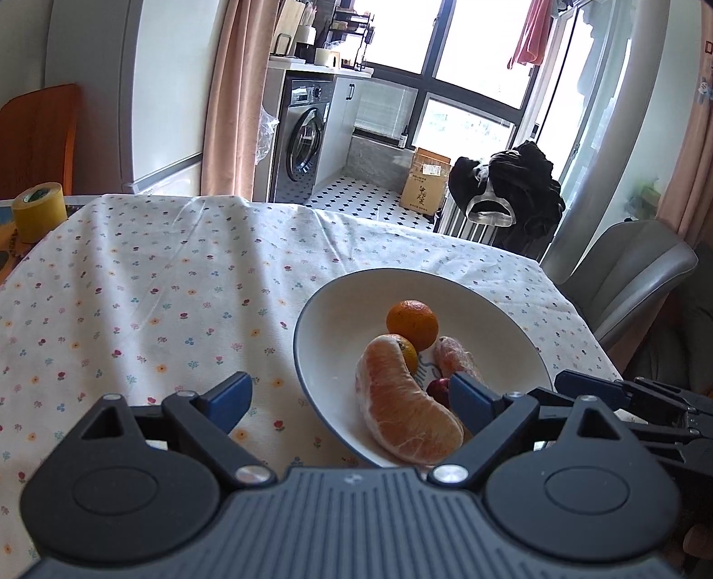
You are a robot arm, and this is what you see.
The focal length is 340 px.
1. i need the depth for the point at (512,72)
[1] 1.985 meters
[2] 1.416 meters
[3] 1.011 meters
[1] 1.985 meters
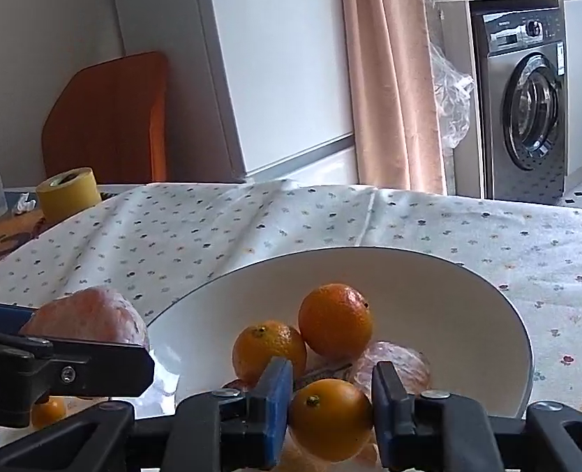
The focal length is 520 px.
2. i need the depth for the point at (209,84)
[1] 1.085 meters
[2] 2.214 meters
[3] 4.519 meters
[1] 1.085 meters
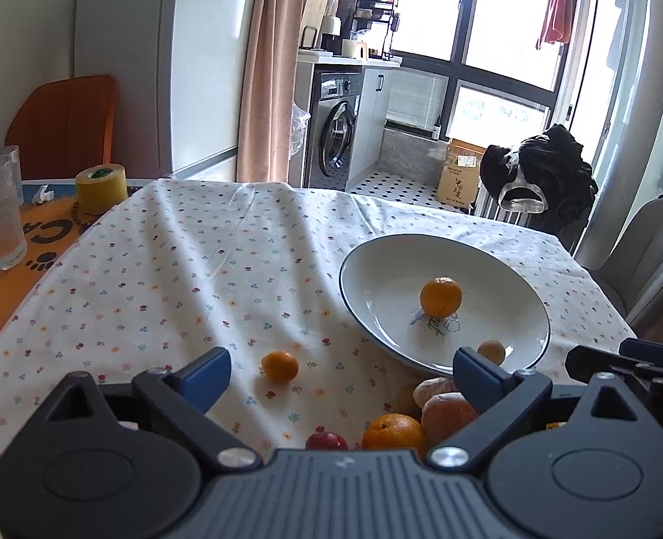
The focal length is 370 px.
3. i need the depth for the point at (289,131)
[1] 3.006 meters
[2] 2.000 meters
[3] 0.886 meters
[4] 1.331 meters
[4] 1.331 meters
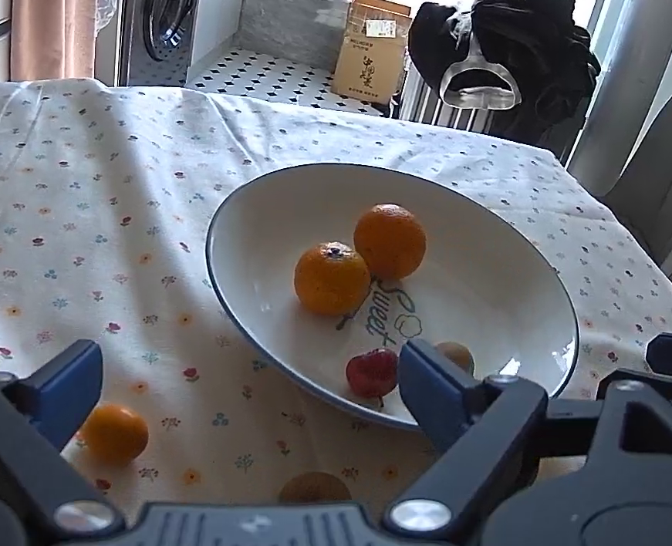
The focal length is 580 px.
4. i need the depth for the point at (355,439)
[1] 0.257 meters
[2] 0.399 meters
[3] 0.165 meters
[1] 0.257 meters
